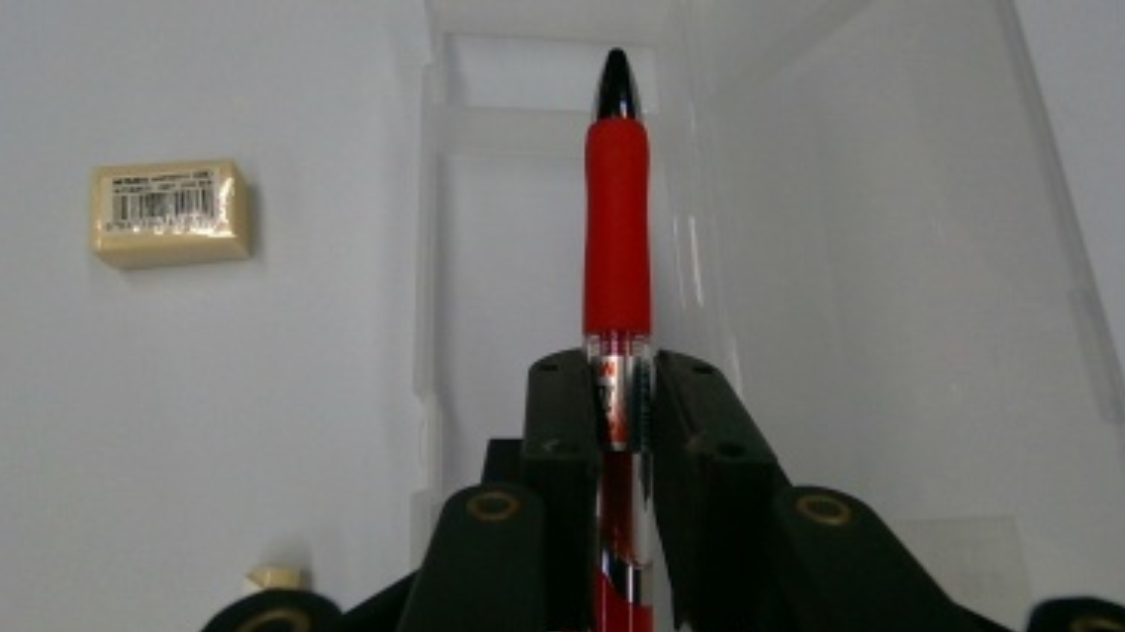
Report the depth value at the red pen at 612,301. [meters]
0.088 m
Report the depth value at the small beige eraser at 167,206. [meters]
0.154 m
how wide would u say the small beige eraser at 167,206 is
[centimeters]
2.4 cm
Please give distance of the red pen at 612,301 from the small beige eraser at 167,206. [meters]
0.124 m
